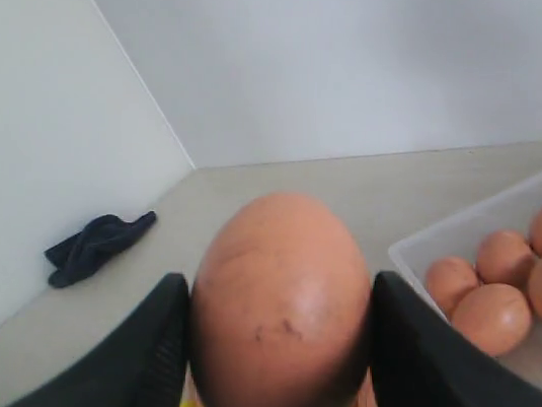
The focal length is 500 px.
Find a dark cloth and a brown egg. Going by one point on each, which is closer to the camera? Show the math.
Dark cloth: at (78, 257), depth ≈ 85.3 cm
Brown egg: at (281, 304), depth ≈ 9.5 cm
Compare the depths: 9.5 < 85.3
Answer: brown egg
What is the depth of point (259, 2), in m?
0.696
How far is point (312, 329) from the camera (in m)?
0.095
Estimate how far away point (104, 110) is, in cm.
92.4
